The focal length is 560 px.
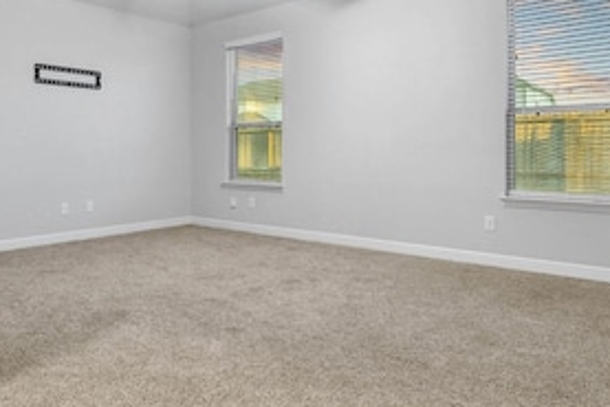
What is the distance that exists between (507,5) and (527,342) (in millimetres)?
2885

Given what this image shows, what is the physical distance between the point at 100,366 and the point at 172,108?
15.5 feet

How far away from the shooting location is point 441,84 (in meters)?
5.09

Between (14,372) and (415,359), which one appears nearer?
(14,372)

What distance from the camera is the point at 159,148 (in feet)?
21.7

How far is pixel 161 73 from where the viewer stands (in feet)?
21.5

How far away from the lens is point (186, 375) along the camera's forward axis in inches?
95.8

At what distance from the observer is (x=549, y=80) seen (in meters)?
4.68

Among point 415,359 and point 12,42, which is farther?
point 12,42

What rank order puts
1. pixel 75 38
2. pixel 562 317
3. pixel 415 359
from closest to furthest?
pixel 415 359
pixel 562 317
pixel 75 38

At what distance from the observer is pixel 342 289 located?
405cm

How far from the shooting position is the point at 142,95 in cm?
634

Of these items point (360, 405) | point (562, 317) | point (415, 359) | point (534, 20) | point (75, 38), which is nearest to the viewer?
point (360, 405)

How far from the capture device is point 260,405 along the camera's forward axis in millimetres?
2195

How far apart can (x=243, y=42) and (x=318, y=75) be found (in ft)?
3.63

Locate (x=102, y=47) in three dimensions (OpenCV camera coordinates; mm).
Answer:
(-2252, -1732, 5839)

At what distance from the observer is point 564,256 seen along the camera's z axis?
4701mm

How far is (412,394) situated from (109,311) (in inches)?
72.3

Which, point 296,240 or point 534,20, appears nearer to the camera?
point 534,20

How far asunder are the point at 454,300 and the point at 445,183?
5.07 feet

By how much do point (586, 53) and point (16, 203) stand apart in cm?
508

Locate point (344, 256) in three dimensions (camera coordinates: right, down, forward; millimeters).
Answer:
(308, 454, 5225)

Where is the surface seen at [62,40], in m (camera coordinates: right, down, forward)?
(-2.53, -1.70, 5.44)
